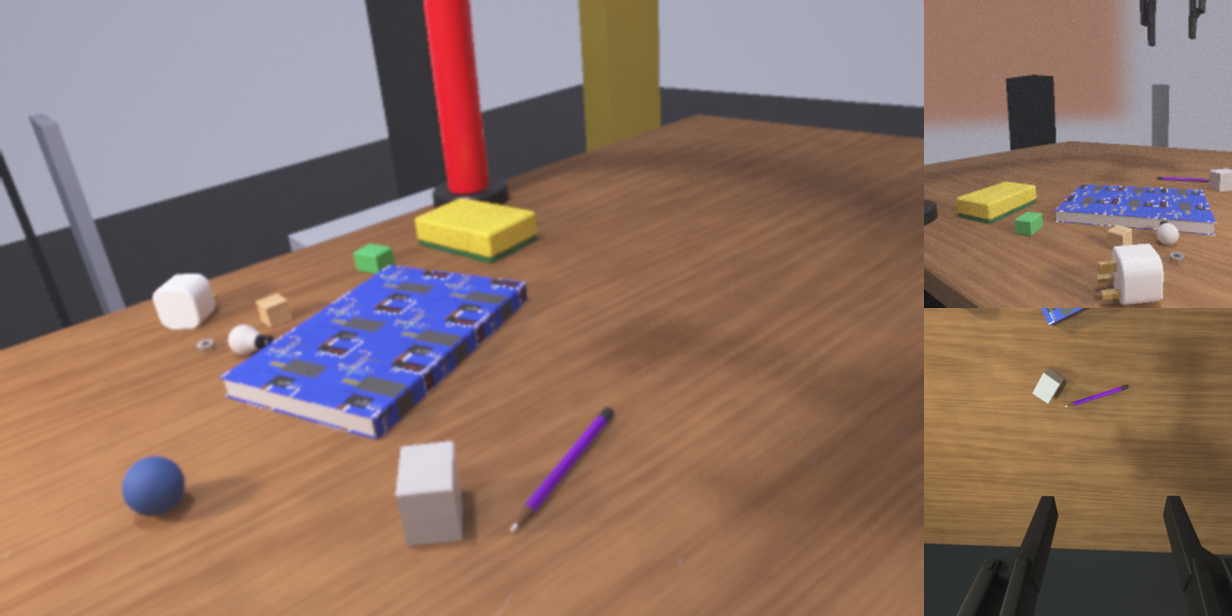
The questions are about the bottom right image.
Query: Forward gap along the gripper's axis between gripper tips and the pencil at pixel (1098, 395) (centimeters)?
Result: 27.0 centimeters.
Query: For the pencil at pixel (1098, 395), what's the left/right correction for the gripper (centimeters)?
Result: 1.9 centimeters left.
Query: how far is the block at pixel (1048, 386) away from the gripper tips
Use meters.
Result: 0.264 meters.
